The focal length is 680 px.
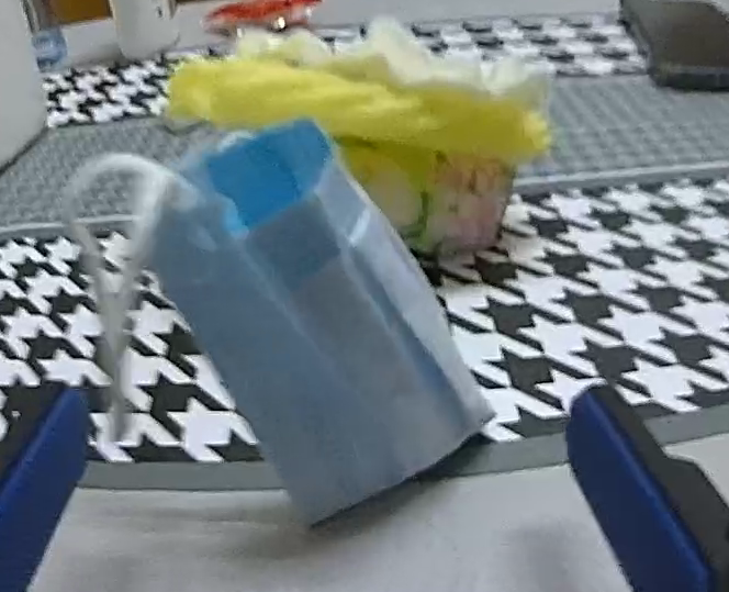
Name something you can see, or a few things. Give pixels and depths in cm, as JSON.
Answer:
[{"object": "folded blue face mask", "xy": [326, 315], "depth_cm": 10.9}]

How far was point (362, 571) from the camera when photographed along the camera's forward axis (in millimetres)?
138

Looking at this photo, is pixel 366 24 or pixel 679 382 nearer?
pixel 679 382

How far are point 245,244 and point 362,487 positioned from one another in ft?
0.221

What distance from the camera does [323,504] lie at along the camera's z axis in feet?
0.466

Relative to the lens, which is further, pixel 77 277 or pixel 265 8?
pixel 265 8

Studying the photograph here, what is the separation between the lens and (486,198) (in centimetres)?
21.3

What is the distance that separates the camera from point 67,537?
0.478ft

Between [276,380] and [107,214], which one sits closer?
[276,380]

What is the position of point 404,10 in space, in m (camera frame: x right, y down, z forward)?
(0.033, -0.219, 0.486)

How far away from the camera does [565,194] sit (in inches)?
9.90

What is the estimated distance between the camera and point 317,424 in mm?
124

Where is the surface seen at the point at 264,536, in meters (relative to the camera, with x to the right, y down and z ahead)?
(-0.022, 0.056, 0.146)

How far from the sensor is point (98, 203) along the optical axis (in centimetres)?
27.8

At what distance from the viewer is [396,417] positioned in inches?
5.12

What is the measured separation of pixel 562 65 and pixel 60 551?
352 mm

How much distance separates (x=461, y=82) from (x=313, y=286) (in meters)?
0.101

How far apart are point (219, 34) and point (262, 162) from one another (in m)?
0.433
